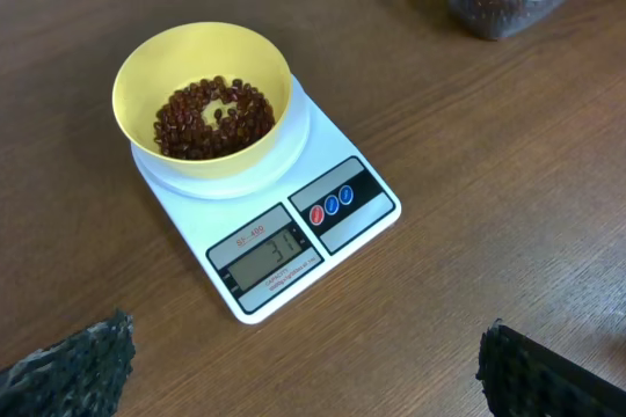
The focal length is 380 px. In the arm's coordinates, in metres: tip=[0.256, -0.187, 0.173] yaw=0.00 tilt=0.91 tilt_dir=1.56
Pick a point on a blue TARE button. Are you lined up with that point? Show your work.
Blue TARE button: pixel (347, 191)
Spot straight below the gripper: (304, 374)
Error right in the image ≈ 0.031 m
Error up in the image ≈ 0.133 m
Image right, in the arm's axes = (cos(yaw), sin(yaw)) = (cos(0.00), sin(0.00)) = (1.000, 0.000)
Image up, in the arm's axes = (-sin(yaw), cos(yaw)) = (0.000, 1.000)
Move = error right * image right + error up * image up = 0.031 * (1.000, 0.000) + 0.133 * (0.000, 1.000) = (0.031, 0.133) m
New position = tip + move = (0.256, -0.187) + (0.031, 0.133) = (0.287, -0.054) m
Length of the move = sqrt(0.031^2 + 0.133^2) = 0.137 m
Lined up (within 0.02 m)? 0.137 >= 0.02, so no
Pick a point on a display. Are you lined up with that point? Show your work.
Display: pixel (279, 248)
Spot straight below the gripper: (304, 374)
Error right in the image ≈ -0.020 m
Error up in the image ≈ 0.085 m
Image right, in the arm's axes = (cos(yaw), sin(yaw)) = (cos(0.00), sin(0.00)) = (1.000, 0.000)
Image up, in the arm's axes = (-sin(yaw), cos(yaw)) = (0.000, 1.000)
Move = error right * image right + error up * image up = -0.020 * (1.000, 0.000) + 0.085 * (0.000, 1.000) = (-0.020, 0.085) m
New position = tip + move = (0.256, -0.187) + (-0.020, 0.085) = (0.236, -0.102) m
Length of the move = sqrt((-0.020)^2 + 0.085^2) = 0.087 m
Lined up (within 0.02 m)? 0.087 >= 0.02, so no
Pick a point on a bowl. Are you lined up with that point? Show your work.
Bowl: pixel (197, 51)
Spot straight below the gripper: (304, 374)
Error right in the image ≈ -0.087 m
Error up in the image ≈ 0.223 m
Image right, in the arm's axes = (cos(yaw), sin(yaw)) = (cos(0.00), sin(0.00)) = (1.000, 0.000)
Image up, in the arm's axes = (-sin(yaw), cos(yaw)) = (0.000, 1.000)
Move = error right * image right + error up * image up = -0.087 * (1.000, 0.000) + 0.223 * (0.000, 1.000) = (-0.087, 0.223) m
New position = tip + move = (0.256, -0.187) + (-0.087, 0.223) = (0.169, 0.036) m
Length of the move = sqrt((-0.087)^2 + 0.223^2) = 0.239 m
Lined up (within 0.02 m)? 0.239 >= 0.02, so no
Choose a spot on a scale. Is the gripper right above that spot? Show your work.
Scale: pixel (274, 221)
Spot straight below the gripper: (304, 374)
Error right in the image ≈ -0.025 m
Error up in the image ≈ 0.104 m
Image right, in the arm's axes = (cos(yaw), sin(yaw)) = (cos(0.00), sin(0.00)) = (1.000, 0.000)
Image up, in the arm's axes = (-sin(yaw), cos(yaw)) = (0.000, 1.000)
Move = error right * image right + error up * image up = -0.025 * (1.000, 0.000) + 0.104 * (0.000, 1.000) = (-0.025, 0.104) m
New position = tip + move = (0.256, -0.187) + (-0.025, 0.104) = (0.231, -0.083) m
Length of the move = sqrt((-0.025)^2 + 0.104^2) = 0.107 m
Lined up (within 0.02 m)? 0.107 >= 0.02, so no
